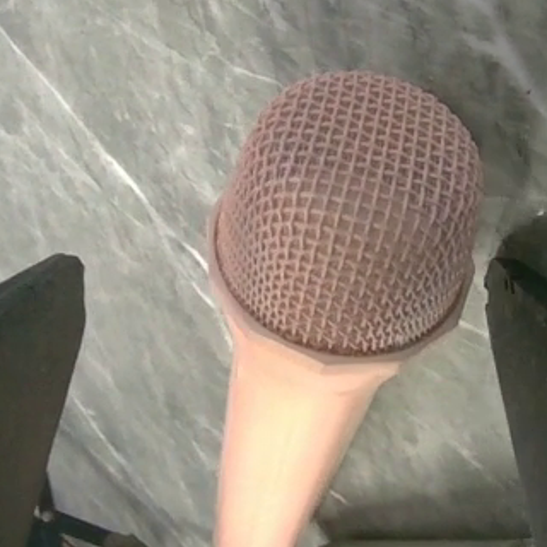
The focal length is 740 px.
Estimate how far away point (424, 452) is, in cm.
20.2
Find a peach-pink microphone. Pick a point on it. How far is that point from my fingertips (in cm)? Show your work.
Where the fingertips would meet: pixel (282, 267), depth: about 14.9 cm
Peach-pink microphone: pixel (344, 219), depth: about 11.1 cm
Forward = object depth - fingertip depth = 11.1 - 14.9 = -3.8 cm
Right of the fingertips: about 1.1 cm
Down from the fingertips: about -1.2 cm
Total distance = sqrt(forward^2 + right^2 + down^2) = sqrt((-3.8)^2 + 1.1^2 + (-1.2)^2) = 4.1 cm
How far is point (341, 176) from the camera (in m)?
0.111
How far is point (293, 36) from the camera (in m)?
0.157
